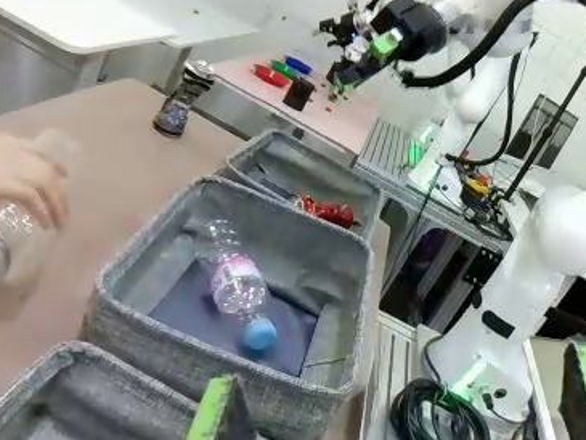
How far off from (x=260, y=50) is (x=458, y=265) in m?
1.851

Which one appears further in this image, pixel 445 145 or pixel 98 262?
pixel 445 145

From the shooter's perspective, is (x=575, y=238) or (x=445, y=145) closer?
(x=575, y=238)

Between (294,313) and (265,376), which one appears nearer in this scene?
(265,376)

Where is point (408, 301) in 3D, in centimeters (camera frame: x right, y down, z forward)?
(51.5, 36.6, 256.2)

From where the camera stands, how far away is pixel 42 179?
0.478 m

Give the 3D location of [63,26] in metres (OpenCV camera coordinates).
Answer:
(-0.537, -0.436, 1.220)

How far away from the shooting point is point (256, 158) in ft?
3.208

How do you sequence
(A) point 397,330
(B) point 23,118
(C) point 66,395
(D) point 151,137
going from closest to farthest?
(C) point 66,395 < (B) point 23,118 < (D) point 151,137 < (A) point 397,330

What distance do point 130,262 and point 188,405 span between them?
0.171 meters

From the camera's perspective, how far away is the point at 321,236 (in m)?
0.675

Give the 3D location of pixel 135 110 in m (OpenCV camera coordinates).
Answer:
(-0.277, -0.189, 0.981)

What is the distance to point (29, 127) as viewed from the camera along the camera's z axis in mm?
755

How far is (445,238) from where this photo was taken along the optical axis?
8.015ft

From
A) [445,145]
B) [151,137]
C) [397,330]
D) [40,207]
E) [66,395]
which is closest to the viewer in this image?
[66,395]

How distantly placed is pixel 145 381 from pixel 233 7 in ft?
10.840

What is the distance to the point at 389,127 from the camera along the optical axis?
291.2cm

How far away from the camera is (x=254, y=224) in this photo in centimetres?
68.7

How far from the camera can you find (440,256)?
245.7 centimetres

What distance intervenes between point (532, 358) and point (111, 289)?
2.925 feet

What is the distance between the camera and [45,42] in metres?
1.166

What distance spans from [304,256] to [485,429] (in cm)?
42.4

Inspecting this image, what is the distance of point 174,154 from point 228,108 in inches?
88.24
